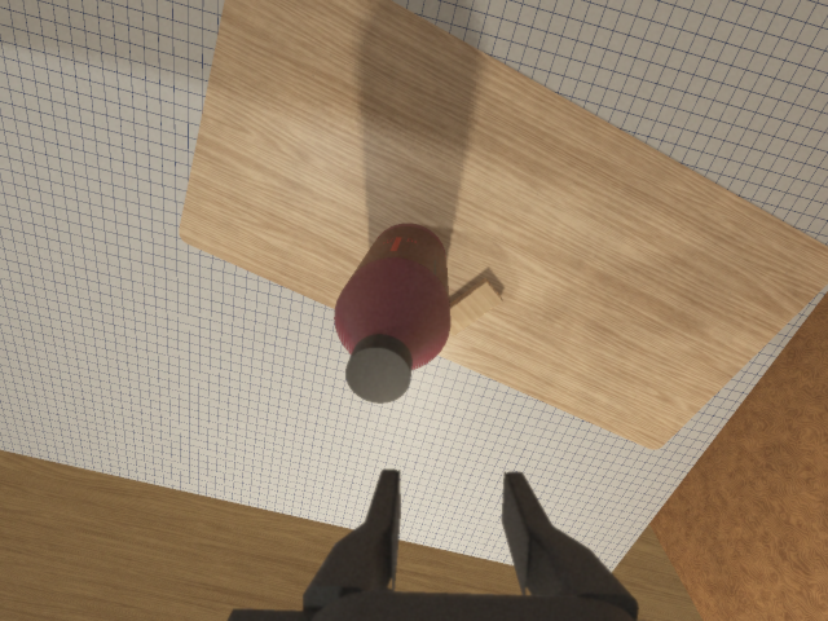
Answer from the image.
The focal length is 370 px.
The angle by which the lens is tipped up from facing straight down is 24°.
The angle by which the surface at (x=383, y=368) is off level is 0°.
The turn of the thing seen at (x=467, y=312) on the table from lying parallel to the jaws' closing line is 41°.
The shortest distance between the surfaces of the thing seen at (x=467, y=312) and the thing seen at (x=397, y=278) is 2 cm.
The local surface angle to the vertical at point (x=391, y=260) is 1°.
